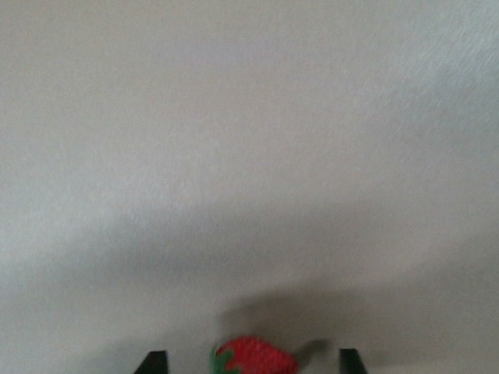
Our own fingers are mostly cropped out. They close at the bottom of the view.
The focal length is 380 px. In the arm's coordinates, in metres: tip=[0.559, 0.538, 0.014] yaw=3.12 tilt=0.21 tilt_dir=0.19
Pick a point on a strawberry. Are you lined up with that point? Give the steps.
Strawberry: at (249, 369)
Going straight down, the gripper lands at: (255, 358)
Error right in the image: about -0.002 m
Error up in the image: about -0.004 m
Image right, in the arm's axes = (cos(yaw), sin(yaw)) = (cos(3.12), sin(3.12)) = (-1.000, 0.022)
Image up, in the arm's axes = (-sin(yaw), cos(yaw)) = (-0.022, -1.000)
Move = error right * image right + error up * image up = -0.002 * (-1.000, 0.022) + (-0.004) * (-0.022, -1.000) = (0.002, 0.004) m
New position = tip + move = (0.559, 0.538) + (0.002, 0.004) = (0.561, 0.542) m
Length of the move = sqrt(0.002^2 + 0.004^2) = 0.004 m
Lined up (within 0.02 m)? 0.004 < 0.02, so yes
